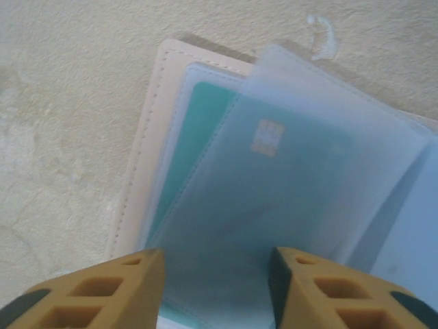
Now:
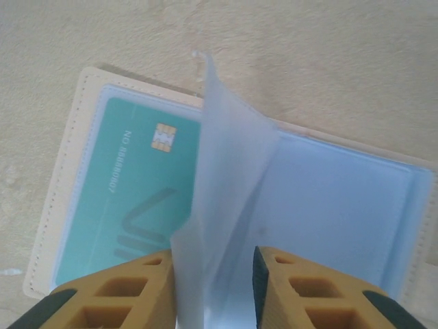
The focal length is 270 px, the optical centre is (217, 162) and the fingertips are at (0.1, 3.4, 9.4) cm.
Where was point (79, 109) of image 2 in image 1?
[156, 95]
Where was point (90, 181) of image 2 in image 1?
[170, 188]
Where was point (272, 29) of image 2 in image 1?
out of view
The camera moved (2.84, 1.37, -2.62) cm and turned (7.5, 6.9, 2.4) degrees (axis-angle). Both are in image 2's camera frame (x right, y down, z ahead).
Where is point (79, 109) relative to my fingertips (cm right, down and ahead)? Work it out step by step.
Match in image 1: (156, 95)
Lens distortion: small
Without the rotation = (156, 95) rotated by (-7.5, -6.9, -2.4) degrees = (120, 133)
Parallax in x = 120 - 79 = 41 px
Pixels from centre = 120 - 217 = -97 px
Depth = (focal length * move right - pixels from centre * move ahead) / parallax = (270 * 2.84 - (-97) * (-2.62)) / 41 = (766.8 - 254.14) / 41 = 512.66 / 41 = 12.5 cm
Right of the camera = (x - centre x) * depth / focal length = (79 - 217) * 12.5 / 270 = -6.4 cm
Down from the camera = (y - centre y) * depth / focal length = (109 - 162) * 12.5 / 270 = -2.5 cm
Offset = (right, down, depth) - fingertips = (-6.4, -2.5, 12.5) - (0.1, 3.4, 9.4) = (-6.5, -5.9, 3.1) cm
Between the fingers? no
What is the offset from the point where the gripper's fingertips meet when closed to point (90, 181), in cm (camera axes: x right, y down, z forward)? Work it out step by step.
Match in image 1: (170, 188)
Lens distortion: small
Without the rotation = (170, 188) rotated by (-7.5, -6.9, -2.4) degrees = (136, 228)
Parallax in y = 228 - 181 = 47 px
Pixels from centre = 228 - 162 = 66 px
Depth = (focal length * move down - pixels from centre * move ahead) / parallax = (270 * 1.37 - 66 * (-2.62)) / 47 = (369.9 - (-172.92)) / 47 = 542.82 / 47 = 11.5 cm
Right of the camera = (x - centre x) * depth / focal length = (90 - 217) * 11.5 / 270 = -5.4 cm
Down from the camera = (y - centre y) * depth / focal length = (181 - 162) * 11.5 / 270 = 0.8 cm
Offset = (right, down, depth) - fingertips = (-5.4, 0.8, 11.5) - (0.1, 3.4, 9.4) = (-5.5, -2.6, 2.1) cm
Between the fingers? no
